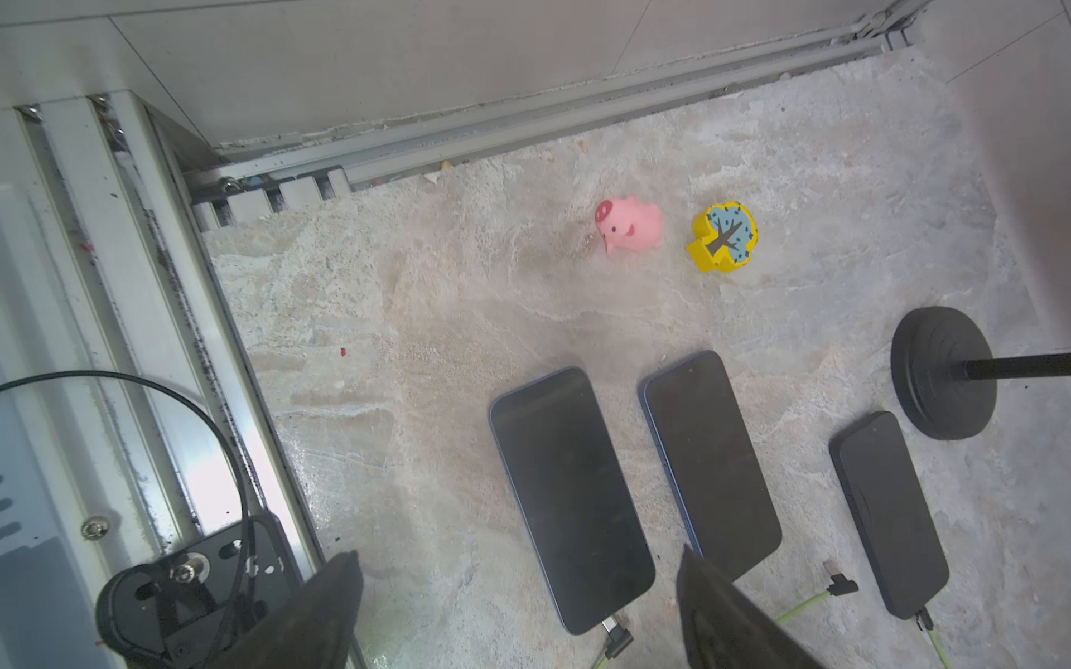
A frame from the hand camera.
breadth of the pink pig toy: 43 mm
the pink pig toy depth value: 240 mm
